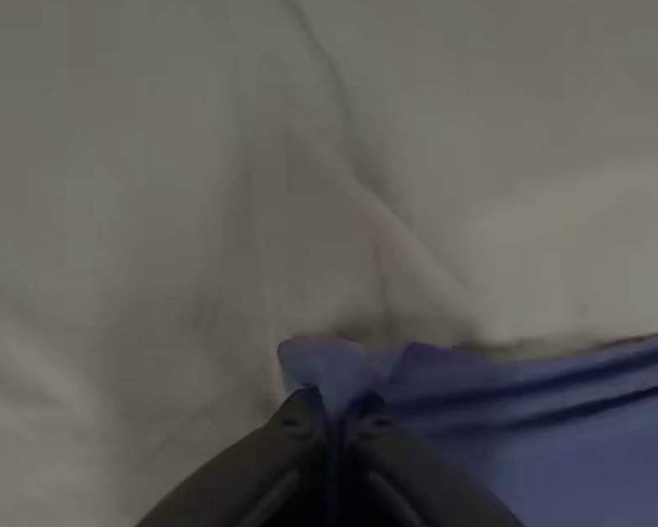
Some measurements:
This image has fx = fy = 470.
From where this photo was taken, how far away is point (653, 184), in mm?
Roughly 149 mm
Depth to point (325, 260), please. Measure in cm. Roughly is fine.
Roughly 14 cm
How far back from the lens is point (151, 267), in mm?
Roughly 142 mm
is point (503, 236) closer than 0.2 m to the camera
Yes
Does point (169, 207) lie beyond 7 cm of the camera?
Yes
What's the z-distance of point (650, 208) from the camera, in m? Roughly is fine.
Roughly 0.15 m
